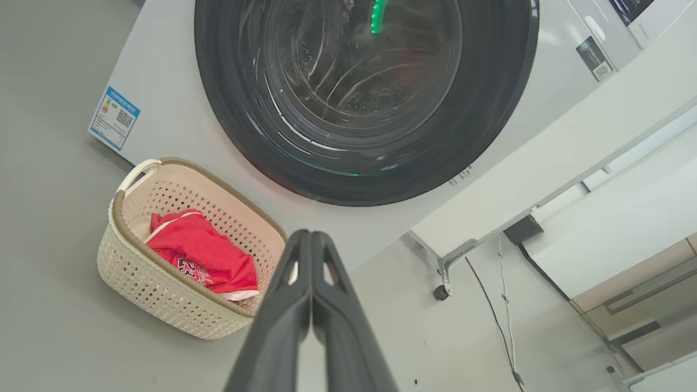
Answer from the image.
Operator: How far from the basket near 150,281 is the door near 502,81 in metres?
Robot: 0.520 m
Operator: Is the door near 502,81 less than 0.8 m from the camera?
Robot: yes
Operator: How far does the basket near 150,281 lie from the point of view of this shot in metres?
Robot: 0.397 m
